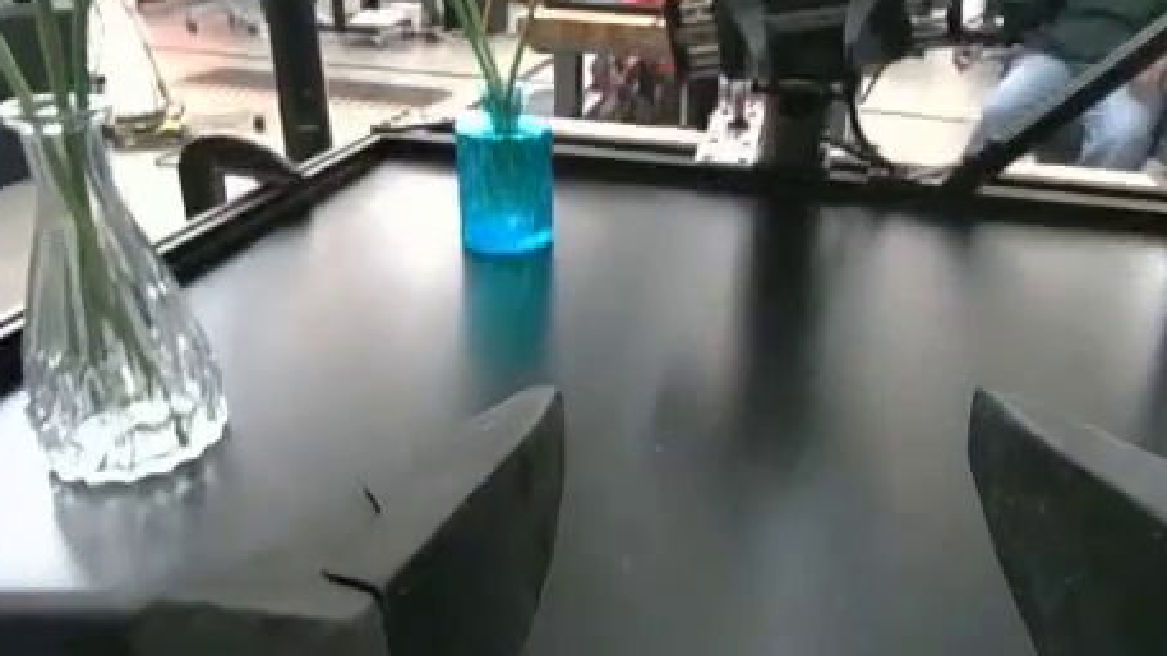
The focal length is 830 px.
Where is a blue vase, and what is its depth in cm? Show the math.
Pixel: (501, 136)
Edges: (504, 103), (504, 253)
Span in the image = 253 - 103 = 150 px
Actual span ~ 9.9 cm
Distance from the camera = focal length * actual span / span in the image = 830 * 9.9 / 150 = 54.8 cm
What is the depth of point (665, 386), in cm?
42.7
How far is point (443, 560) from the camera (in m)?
0.066
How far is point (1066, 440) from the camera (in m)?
0.086
